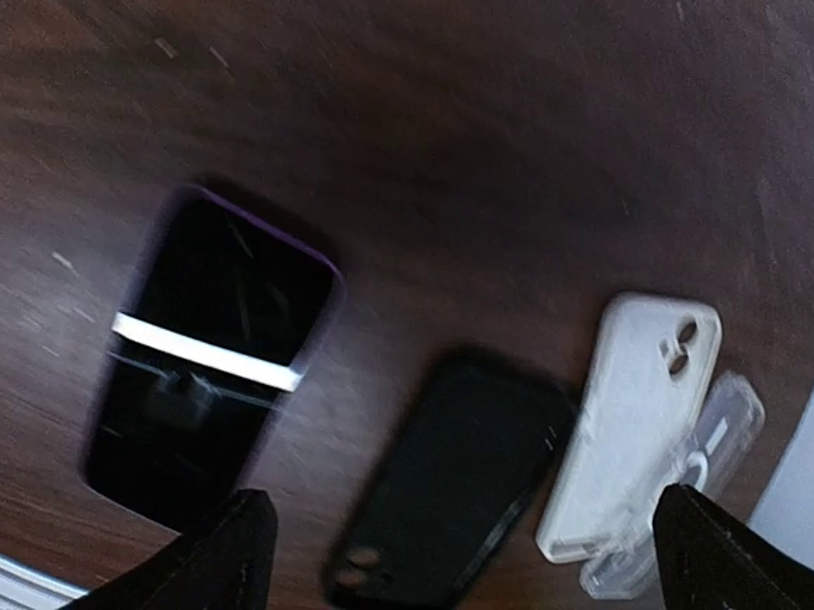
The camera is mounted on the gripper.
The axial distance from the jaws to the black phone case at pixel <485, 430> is 9.6 centimetres.
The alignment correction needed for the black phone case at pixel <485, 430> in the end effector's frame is 1.1 centimetres right and 6.1 centimetres down.
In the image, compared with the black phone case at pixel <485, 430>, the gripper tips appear lower.
